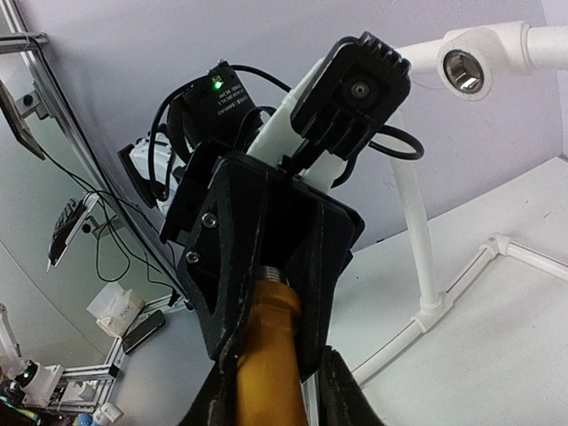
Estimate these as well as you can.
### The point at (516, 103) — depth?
50.8 centimeters.

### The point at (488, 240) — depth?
45.2 centimeters.

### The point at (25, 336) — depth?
137.0 centimeters.

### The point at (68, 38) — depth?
46.2 centimeters.

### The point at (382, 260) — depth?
59.1 centimeters.

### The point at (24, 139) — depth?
41.5 centimeters.

